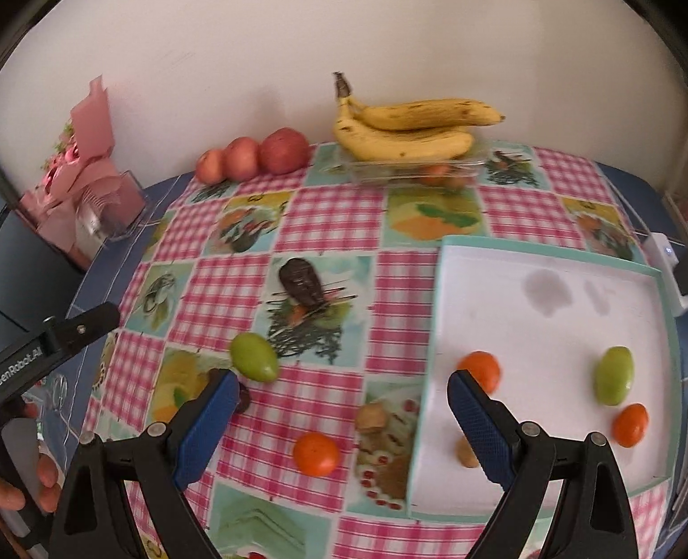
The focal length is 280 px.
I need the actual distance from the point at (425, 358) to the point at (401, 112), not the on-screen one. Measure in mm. Close to 273 millimetres.
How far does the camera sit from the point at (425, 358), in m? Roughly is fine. Estimated at 0.21 metres.
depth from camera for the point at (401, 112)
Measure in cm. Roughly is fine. Estimated at 28 centimetres.
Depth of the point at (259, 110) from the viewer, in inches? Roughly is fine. About 16 inches.
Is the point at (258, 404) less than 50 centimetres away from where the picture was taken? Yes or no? yes
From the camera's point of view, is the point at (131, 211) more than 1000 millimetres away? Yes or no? no
